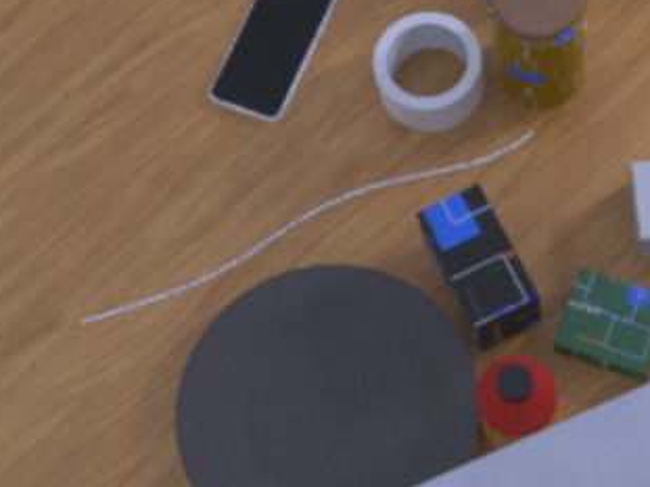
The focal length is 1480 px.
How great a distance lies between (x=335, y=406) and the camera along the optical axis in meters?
1.320

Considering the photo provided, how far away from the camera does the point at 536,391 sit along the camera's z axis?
1.180 m

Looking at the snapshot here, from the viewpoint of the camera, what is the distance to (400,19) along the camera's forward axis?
139.4cm

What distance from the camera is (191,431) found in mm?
1318

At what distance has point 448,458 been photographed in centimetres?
127.4
